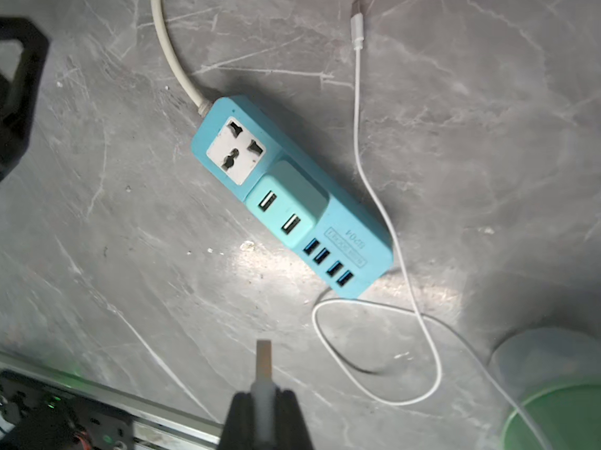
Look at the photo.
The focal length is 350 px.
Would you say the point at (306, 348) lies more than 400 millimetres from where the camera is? Nope.
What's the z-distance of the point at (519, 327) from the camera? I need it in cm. About 27.2 centimetres.
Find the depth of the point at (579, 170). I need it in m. About 0.236 metres.
